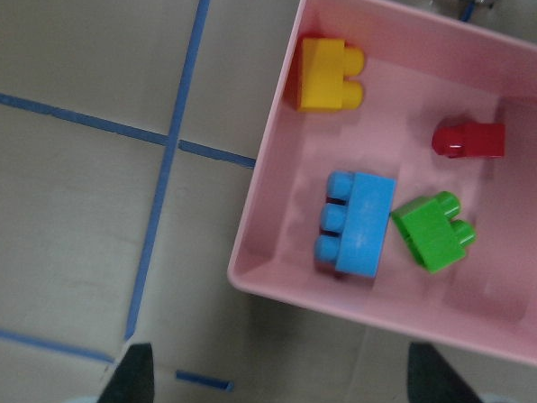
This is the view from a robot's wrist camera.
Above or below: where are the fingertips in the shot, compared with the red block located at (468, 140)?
The fingertips appear below the red block located at (468, 140) in the shot.
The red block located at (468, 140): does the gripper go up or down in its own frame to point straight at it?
Shift up.
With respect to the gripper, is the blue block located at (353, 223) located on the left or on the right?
It's right for the blue block located at (353, 223).
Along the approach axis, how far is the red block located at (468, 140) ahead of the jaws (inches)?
It's 9.3 inches.
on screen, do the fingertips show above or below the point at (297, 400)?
In the picture, the fingertips are above the point at (297, 400).
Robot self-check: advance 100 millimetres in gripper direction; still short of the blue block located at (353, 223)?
Yep.
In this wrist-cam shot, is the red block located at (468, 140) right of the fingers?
Yep.
